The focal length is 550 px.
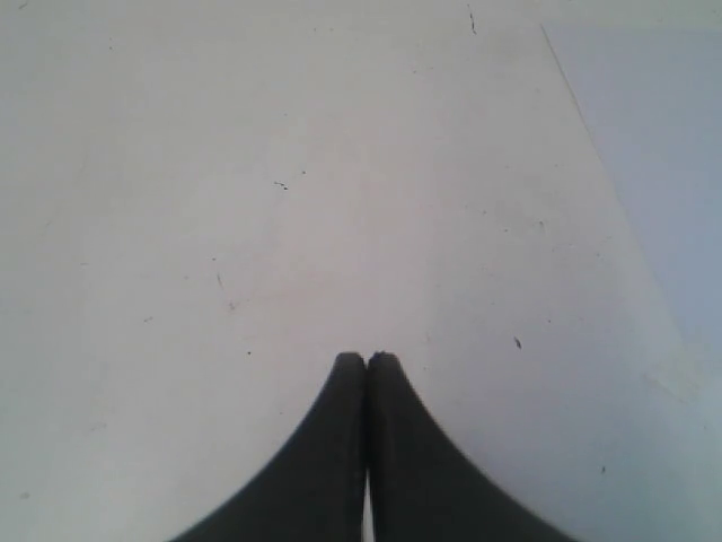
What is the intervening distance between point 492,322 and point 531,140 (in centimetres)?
13.7

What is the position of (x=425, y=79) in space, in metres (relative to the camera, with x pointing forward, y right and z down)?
(0.376, 0.045, -0.112)

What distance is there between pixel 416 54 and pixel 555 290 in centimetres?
20.4

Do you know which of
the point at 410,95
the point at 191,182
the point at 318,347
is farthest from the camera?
the point at 410,95

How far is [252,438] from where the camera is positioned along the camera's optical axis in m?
0.225

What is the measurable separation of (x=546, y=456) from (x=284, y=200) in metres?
0.175

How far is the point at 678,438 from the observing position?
236 millimetres

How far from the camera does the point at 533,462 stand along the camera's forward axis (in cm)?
22.6

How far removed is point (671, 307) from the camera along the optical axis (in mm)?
275

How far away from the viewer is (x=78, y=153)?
1.012 feet

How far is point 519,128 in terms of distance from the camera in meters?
0.351

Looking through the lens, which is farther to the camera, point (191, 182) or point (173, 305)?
point (191, 182)

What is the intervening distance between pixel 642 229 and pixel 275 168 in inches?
8.01

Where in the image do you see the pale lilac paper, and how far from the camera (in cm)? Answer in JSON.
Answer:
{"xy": [666, 169], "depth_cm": 33.5}

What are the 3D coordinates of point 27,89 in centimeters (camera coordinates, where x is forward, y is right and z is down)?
(33.8, -20.0, -9.4)

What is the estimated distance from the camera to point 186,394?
0.233 meters

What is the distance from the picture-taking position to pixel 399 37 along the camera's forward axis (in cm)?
40.6

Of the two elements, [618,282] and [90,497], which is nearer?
[90,497]
